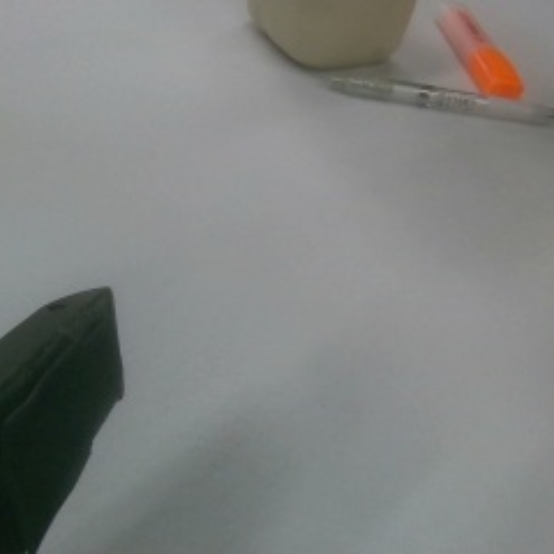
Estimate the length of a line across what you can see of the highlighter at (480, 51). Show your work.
Real size ≈ 2.5 cm
Opposite edges: (462, 64), (493, 43)
Size in pixels = √((493 − 462)² + (64 − 43)²) = 37 px
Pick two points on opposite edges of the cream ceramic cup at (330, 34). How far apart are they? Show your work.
Real size ≈ 8.1 cm
Opposite edges: (266, 34), (402, 34)
Size in pixels = 402 − 266 = 136 px
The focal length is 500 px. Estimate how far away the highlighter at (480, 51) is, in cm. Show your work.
Distance from the camera = focal length × real size ÷ size in pixels = 500 × 2.5 ÷ 37 = 33.8 cm
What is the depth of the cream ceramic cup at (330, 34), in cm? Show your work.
Distance from the camera = focal length × real size ÷ size in pixels = 500 × 8.1 ÷ 136 = 29.8 cm
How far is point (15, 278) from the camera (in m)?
0.165
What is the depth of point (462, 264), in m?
0.210
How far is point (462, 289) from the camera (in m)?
0.201
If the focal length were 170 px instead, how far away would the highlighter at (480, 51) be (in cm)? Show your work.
Distance from the camera = focal length × real size ÷ size in pixels = 170 × 2.5 ÷ 37 = 11.5 cm
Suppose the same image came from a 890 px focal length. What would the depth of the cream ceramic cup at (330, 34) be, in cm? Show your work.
Distance from the camera = focal length × real size ÷ size in pixels = 890 × 8.1 ÷ 136 = 53.0 cm
